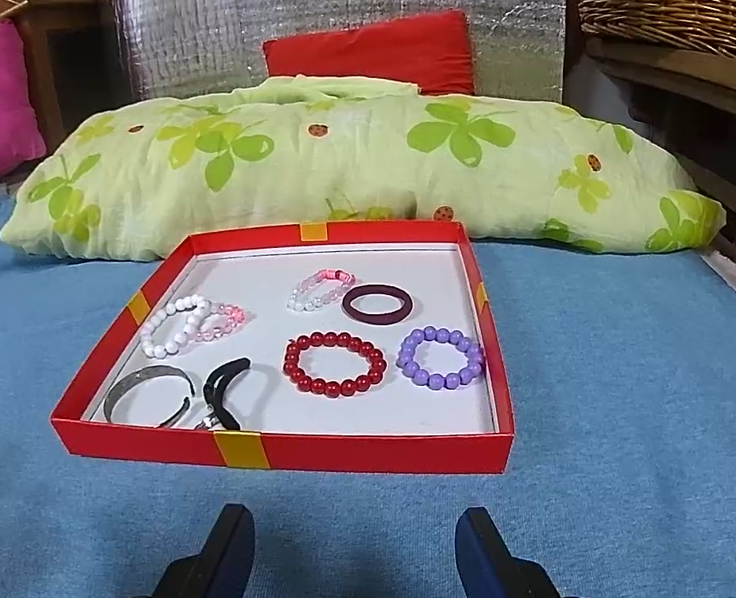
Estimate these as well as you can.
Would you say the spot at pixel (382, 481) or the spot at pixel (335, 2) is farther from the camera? The spot at pixel (335, 2) is further away.
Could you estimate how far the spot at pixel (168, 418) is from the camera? Depth: 10.8 in.
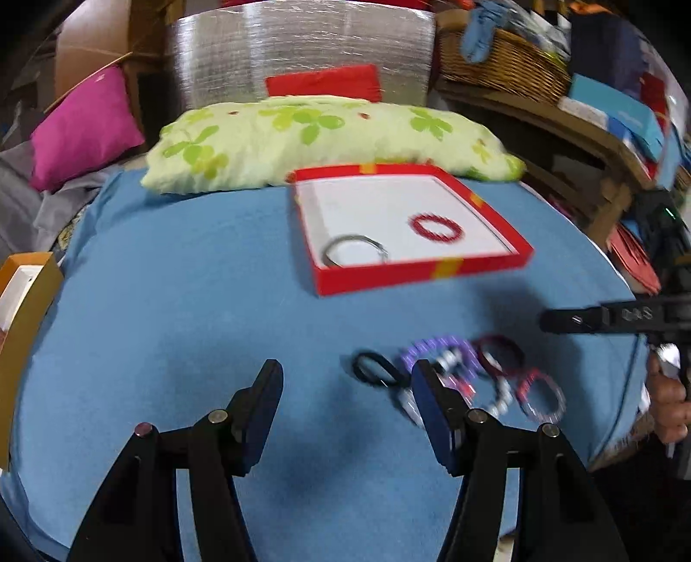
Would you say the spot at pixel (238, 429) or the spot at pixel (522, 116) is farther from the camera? The spot at pixel (522, 116) is further away.
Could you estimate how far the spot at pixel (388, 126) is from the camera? Depth: 15.5 in.
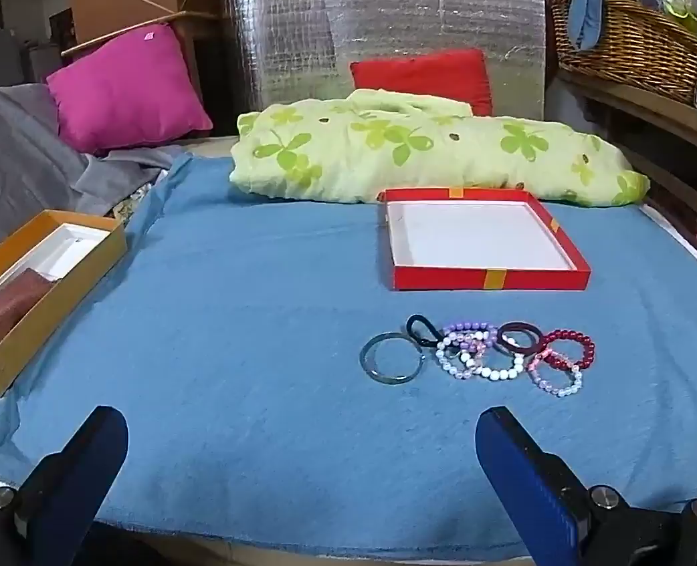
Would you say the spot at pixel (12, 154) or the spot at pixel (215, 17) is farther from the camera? The spot at pixel (215, 17) is further away.
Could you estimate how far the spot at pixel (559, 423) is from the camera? Depth: 13.1 in.
